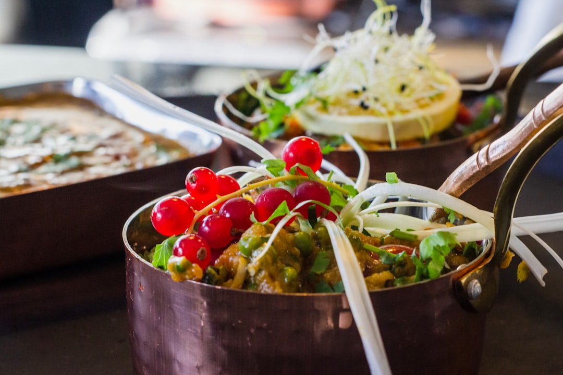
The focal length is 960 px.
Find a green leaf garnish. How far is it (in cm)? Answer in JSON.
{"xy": [437, 251], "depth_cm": 22.0}
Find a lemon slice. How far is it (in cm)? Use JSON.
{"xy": [382, 124], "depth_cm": 36.5}
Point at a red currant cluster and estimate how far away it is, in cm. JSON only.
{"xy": [232, 205], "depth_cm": 22.8}
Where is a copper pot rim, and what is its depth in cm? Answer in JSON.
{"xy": [451, 274], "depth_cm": 21.2}
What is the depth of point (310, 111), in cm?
38.1
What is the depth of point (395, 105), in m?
0.384
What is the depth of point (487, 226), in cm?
22.8
